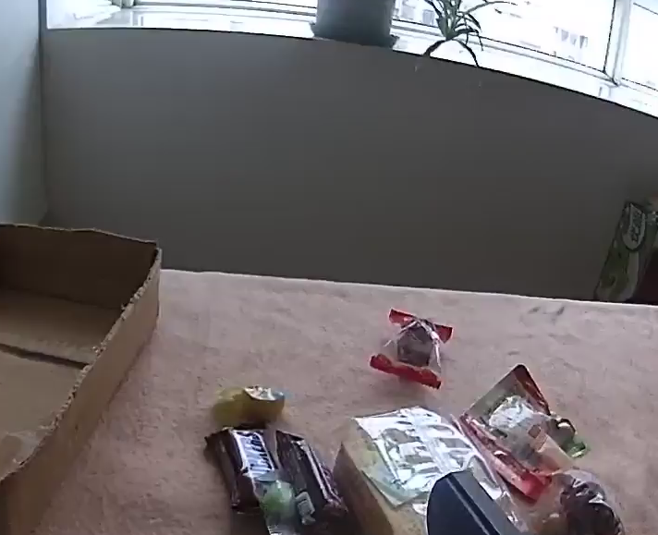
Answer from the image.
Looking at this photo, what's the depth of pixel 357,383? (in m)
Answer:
0.415 metres
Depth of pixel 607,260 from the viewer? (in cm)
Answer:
112.8 centimetres
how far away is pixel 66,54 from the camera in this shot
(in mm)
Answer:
779 millimetres
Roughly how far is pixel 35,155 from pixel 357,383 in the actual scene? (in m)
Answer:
0.668 metres
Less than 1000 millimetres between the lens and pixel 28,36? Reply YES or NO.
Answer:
YES
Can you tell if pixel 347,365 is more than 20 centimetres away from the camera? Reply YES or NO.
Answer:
YES
